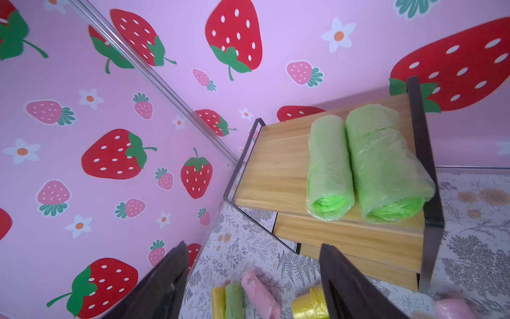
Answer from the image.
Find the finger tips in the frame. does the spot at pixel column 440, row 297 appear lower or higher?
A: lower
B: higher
A

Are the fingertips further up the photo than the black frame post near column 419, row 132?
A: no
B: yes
A

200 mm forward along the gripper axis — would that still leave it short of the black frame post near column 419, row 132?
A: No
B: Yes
A

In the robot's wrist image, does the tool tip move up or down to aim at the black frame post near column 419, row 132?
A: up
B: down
A

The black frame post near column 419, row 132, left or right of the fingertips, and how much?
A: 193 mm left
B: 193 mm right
B

